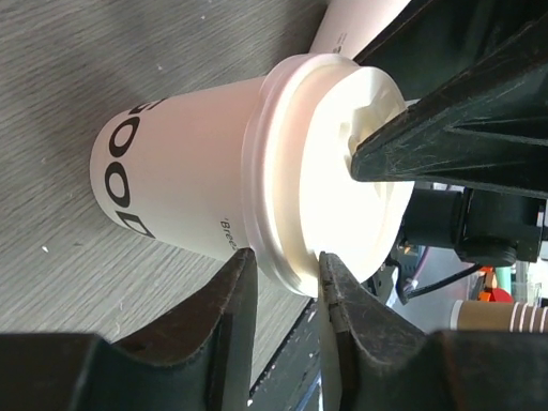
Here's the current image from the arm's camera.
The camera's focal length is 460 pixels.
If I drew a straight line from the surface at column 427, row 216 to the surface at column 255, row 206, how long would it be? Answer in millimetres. 375 mm.
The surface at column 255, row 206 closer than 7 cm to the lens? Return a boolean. False
